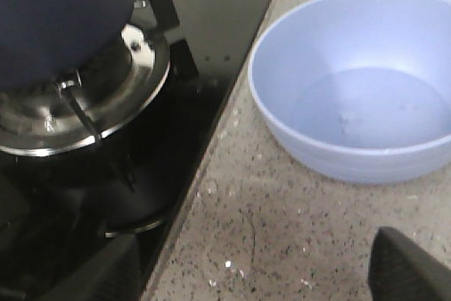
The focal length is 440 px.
Input: Do you need to move left to be aligned with the light blue bowl at pixel (376,83)? Return JSON.
Output: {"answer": false}
Input: From the tips of the fingers, how far forward along the approach axis is the light blue bowl at pixel (376,83), in meters? Return JSON.
Output: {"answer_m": 0.218}
